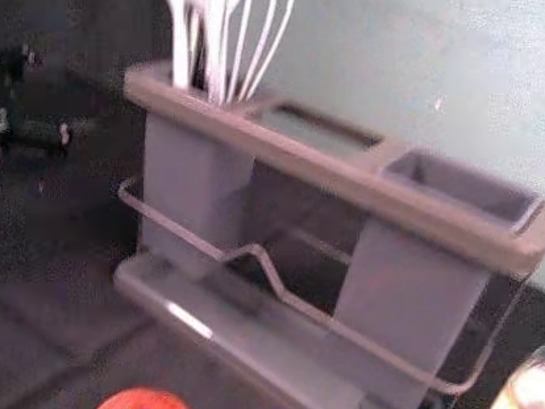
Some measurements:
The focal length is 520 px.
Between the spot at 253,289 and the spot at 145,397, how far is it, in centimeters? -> 14.1 cm
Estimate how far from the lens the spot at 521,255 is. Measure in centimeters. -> 20.8 cm
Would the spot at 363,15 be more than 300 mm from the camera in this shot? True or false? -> true
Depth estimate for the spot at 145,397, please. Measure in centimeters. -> 26.5 cm
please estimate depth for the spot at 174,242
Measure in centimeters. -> 33.8 cm
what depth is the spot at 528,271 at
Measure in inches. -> 8.4 in
